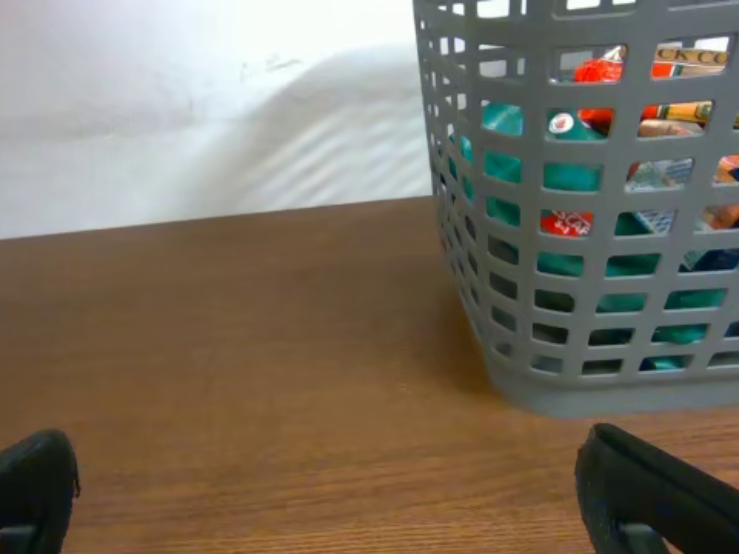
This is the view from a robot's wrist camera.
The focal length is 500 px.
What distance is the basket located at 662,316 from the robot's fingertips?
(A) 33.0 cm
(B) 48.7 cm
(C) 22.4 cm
C

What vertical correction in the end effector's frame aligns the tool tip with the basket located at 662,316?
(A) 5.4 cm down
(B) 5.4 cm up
A

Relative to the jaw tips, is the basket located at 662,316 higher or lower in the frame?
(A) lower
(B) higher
B

